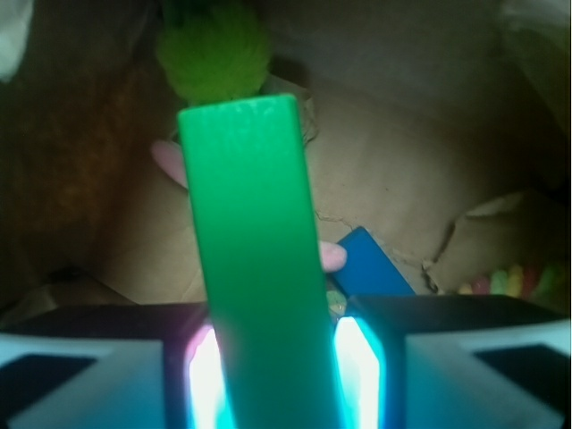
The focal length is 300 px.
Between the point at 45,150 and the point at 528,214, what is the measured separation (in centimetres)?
26.8

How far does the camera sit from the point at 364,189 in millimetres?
179

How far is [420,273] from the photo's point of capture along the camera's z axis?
0.573 feet

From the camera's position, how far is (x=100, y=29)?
0.421 ft

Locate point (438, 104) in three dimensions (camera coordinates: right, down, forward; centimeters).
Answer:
(9.7, -6.6, 16.5)

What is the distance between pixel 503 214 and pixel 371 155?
0.083 metres

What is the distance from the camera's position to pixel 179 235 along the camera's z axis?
7.11 inches

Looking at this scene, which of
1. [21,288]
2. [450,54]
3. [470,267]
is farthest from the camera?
[470,267]

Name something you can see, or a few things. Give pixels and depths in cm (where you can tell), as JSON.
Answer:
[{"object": "green block", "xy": [250, 241]}, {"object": "wider blue block", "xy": [370, 264], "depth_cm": 16.5}, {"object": "fuzzy yellow-green plush toy", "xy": [214, 50], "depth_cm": 12.1}]

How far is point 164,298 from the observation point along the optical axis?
179mm

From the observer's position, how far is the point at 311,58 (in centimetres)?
16.6

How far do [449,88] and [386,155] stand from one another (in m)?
0.048

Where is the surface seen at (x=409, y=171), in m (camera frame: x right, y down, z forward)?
(0.084, -0.029, 0.176)

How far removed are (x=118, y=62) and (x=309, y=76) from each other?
0.353 ft

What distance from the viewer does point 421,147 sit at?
0.572ft

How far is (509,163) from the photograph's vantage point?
170mm

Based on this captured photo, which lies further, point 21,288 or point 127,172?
point 127,172

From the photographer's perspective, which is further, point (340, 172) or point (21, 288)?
point (340, 172)
